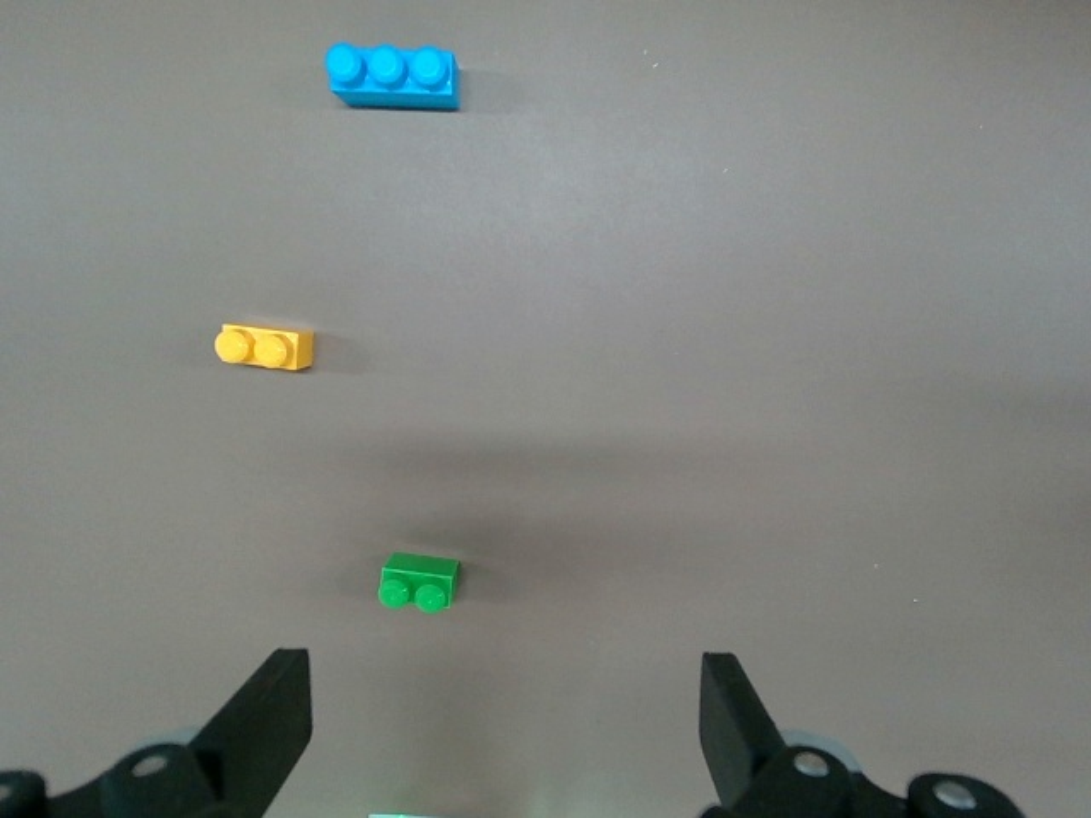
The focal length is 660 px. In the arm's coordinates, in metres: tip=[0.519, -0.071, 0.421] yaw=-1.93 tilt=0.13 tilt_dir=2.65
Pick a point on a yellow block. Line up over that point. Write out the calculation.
Yellow block: pixel (266, 348)
Where the gripper would land: (547, 384)
Error right in the image ≈ -0.224 m
Error up in the image ≈ 0.043 m
Image right, in the arm's axes = (cos(yaw), sin(yaw)) = (cos(-1.93), sin(-1.93)) = (-0.352, -0.936)
Image up, in the arm's axes = (-sin(yaw), cos(yaw)) = (0.936, -0.352)
Move = error right × image right + error up × image up = -0.224 × (-0.352, -0.936) + 0.043 × (0.936, -0.352) = (0.119, 0.195) m
Target = tip + move = (0.519, -0.071) + (0.119, 0.195) = (0.638, 0.124) m
Length of the move = √(0.119² + 0.195²) = 0.228 m
Already lined up (within 0.02 m)? 0.228 ≥ 0.02, so no
